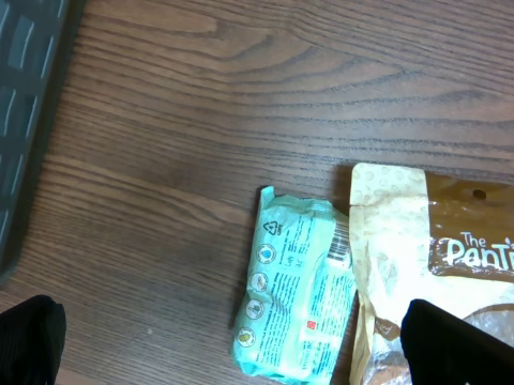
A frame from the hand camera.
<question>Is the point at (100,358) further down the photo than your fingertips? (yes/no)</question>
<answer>yes</answer>
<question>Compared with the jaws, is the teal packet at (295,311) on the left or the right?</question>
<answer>right</answer>
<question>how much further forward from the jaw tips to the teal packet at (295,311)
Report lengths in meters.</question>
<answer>roughly 0.098 meters</answer>
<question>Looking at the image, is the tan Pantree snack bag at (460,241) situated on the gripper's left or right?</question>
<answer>right</answer>
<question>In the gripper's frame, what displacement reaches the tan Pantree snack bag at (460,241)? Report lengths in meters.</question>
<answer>0.131 meters to the right / 0.037 meters down / 0.091 meters forward</answer>
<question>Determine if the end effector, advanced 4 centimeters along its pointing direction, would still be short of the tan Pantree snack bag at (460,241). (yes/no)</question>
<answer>yes</answer>
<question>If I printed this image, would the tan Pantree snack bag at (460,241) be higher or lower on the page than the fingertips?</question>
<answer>higher</answer>
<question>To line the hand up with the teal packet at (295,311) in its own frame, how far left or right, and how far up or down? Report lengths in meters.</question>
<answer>0.044 meters to the right / 0.097 meters down</answer>
